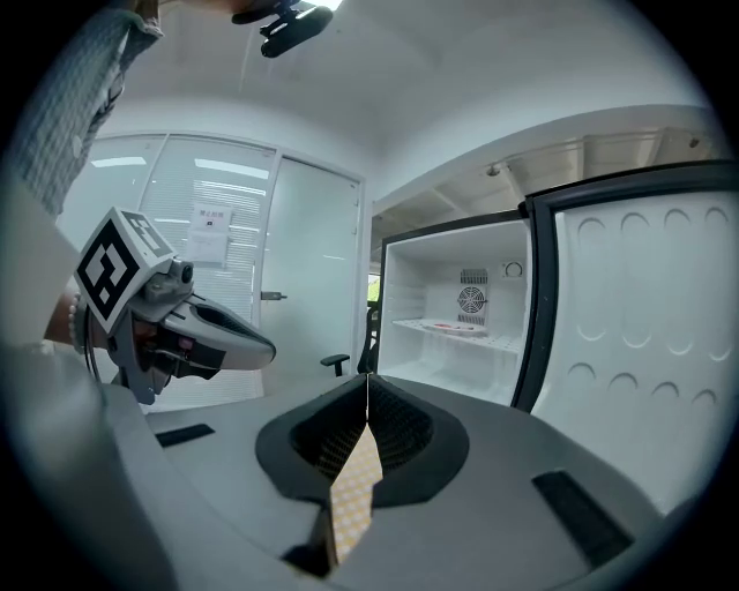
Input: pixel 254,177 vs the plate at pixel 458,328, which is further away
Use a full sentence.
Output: Measured from the camera, the farther of pixel 254,177 and the plate at pixel 458,328 is pixel 254,177.
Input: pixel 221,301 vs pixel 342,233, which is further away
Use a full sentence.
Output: Measured from the camera, the farther of pixel 221,301 and pixel 342,233 is pixel 342,233.
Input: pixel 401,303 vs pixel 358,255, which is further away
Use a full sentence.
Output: Measured from the camera, the farther of pixel 401,303 and pixel 358,255 is pixel 358,255.
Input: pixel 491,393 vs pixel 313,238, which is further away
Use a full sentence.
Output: Measured from the camera, the farther of pixel 491,393 and pixel 313,238 is pixel 313,238.
